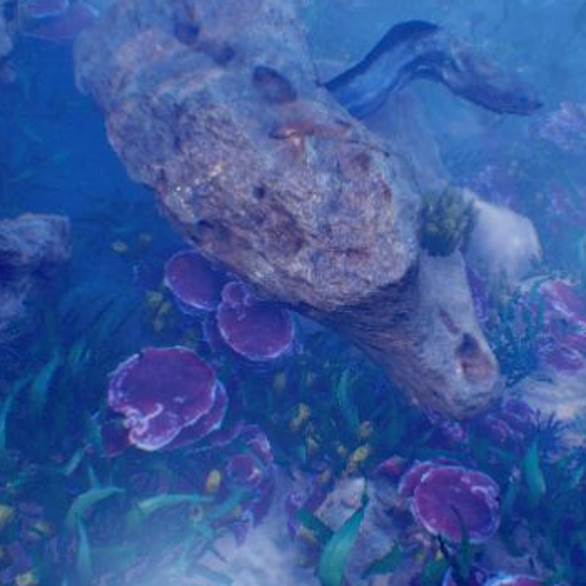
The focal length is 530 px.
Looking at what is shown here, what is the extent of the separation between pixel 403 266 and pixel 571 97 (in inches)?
321

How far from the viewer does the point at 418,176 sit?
26.1 ft

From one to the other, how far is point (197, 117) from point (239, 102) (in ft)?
1.54

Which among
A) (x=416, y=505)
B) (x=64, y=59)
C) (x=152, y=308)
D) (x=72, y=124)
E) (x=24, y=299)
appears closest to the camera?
(x=416, y=505)

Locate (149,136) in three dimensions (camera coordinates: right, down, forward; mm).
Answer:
(-1562, -1735, 6195)

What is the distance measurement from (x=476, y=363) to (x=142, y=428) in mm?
3468

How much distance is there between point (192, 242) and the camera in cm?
613

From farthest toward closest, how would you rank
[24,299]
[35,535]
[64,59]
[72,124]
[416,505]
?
1. [64,59]
2. [72,124]
3. [24,299]
4. [416,505]
5. [35,535]

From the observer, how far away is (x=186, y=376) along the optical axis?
16.5ft

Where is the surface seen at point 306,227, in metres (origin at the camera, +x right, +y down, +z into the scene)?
(0.15, -0.61, 5.15)

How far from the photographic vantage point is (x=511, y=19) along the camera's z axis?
37.1ft

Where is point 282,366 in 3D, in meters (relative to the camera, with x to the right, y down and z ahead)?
(-0.09, 0.89, 6.39)

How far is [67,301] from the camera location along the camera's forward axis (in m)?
5.52

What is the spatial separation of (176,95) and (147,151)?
0.68 m

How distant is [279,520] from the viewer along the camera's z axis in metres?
5.30

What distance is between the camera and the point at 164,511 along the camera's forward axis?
4.31 m

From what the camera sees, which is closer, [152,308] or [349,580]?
[349,580]

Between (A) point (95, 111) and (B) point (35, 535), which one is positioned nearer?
(B) point (35, 535)

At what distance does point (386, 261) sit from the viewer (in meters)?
4.86

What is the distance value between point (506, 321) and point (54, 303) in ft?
18.2

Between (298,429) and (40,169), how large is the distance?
4665 millimetres

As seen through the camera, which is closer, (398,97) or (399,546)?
(399,546)

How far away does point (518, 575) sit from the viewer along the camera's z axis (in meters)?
4.01
